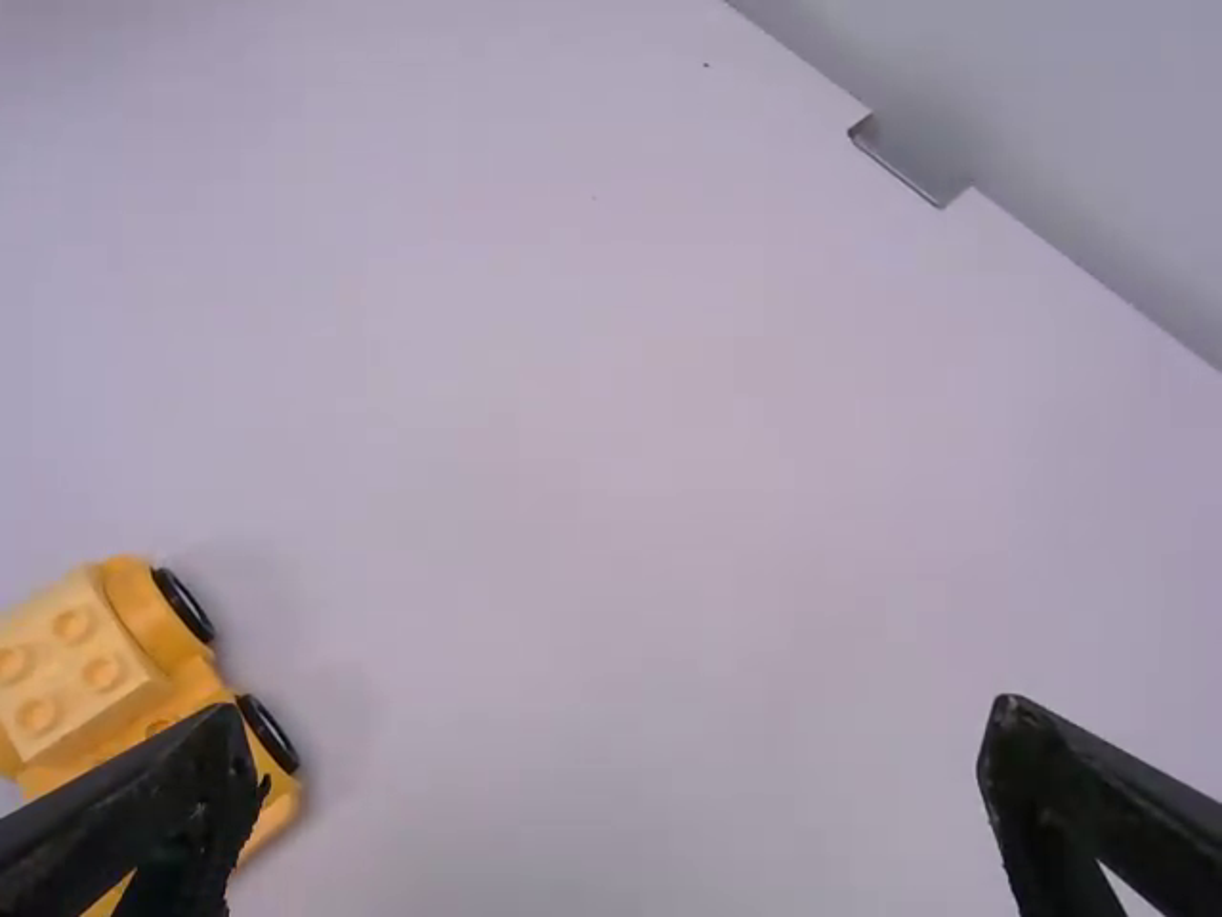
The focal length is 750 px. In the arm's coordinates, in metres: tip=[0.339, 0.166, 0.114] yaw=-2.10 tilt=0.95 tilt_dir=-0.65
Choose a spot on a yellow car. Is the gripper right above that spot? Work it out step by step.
Yellow car: at (146, 608)
Going straight down, the gripper lands at: (543, 811)
Offset right in the picture ~ -0.113 m
Offset up in the picture ~ 0.049 m
Picture right, in the arm's axes = (cos(yaw), sin(yaw)) = (cos(-2.10), sin(-2.10)) = (-0.505, -0.863)
Picture up, in the arm's axes = (-sin(yaw), cos(yaw)) = (0.863, -0.505)
Move = offset right * picture right + offset up * picture up = -0.113 * (-0.505, -0.863) + 0.049 * (0.863, -0.505) = (0.099, 0.073) m
Goal = tip + move = (0.339, 0.166) + (0.099, 0.073) = (0.438, 0.239) m
Distance to move = sqrt(0.099**2 + 0.073**2) = 0.123 m
Lined up (within 0.02 m)? 0.123 >= 0.02, so no
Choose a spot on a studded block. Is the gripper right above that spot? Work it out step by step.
Studded block: at (67, 669)
Going straight down, the gripper lands at: (543, 811)
Offset right in the picture ~ -0.124 m
Offset up in the picture ~ 0.030 m
Picture right, in the arm's axes = (cos(yaw), sin(yaw)) = (cos(-2.10), sin(-2.10)) = (-0.505, -0.863)
Picture up, in the arm's axes = (-sin(yaw), cos(yaw)) = (0.863, -0.505)
Move = offset right * picture right + offset up * picture up = -0.124 * (-0.505, -0.863) + 0.030 * (0.863, -0.505) = (0.089, 0.092) m
Goal = tip + move = (0.339, 0.166) + (0.089, 0.092) = (0.428, 0.258) m
Distance to move = sqrt(0.089**2 + 0.092**2) = 0.128 m
Lined up (within 0.02 m)? 0.128 >= 0.02, so no
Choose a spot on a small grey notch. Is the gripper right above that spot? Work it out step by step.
Small grey notch: at (902, 170)
Going straight down, the gripper lands at: (543, 811)
Offset right in the picture ~ 0.172 m
Offset up in the picture ~ 0.296 m
Picture right, in the arm's axes = (cos(yaw), sin(yaw)) = (cos(-2.10), sin(-2.10)) = (-0.505, -0.863)
Picture up, in the arm's axes = (-sin(yaw), cos(yaw)) = (0.863, -0.505)
Move = offset right * picture right + offset up * picture up = 0.172 * (-0.505, -0.863) + 0.296 * (0.863, -0.505) = (0.169, -0.298) m
Goal = tip + move = (0.339, 0.166) + (0.169, -0.298) = (0.508, -0.132) m
Distance to move = sqrt(0.169**2 + (-0.298)**2) = 0.343 m
Lined up (within 0.02 m)? 0.343 >= 0.02, so no
